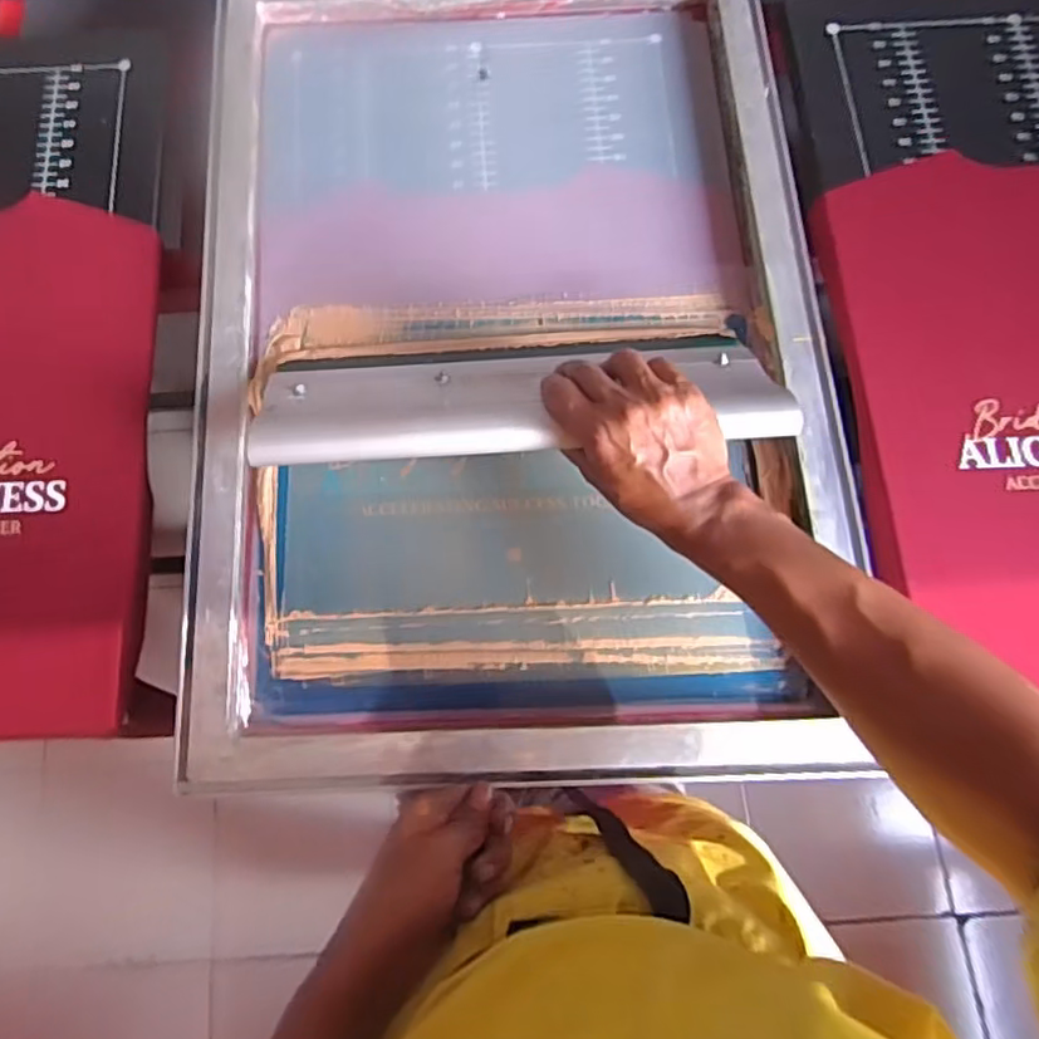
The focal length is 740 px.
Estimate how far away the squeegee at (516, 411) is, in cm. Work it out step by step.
Endpoints: (247, 422), (792, 394)
Real span ≈ 37.9 cm
Span in the image = √((792 - 247)² + (422 - 394)²) = 546 px
Depth = focal length · real span / span in the image = 740 · 37.9 / 546 = 51.4 cm
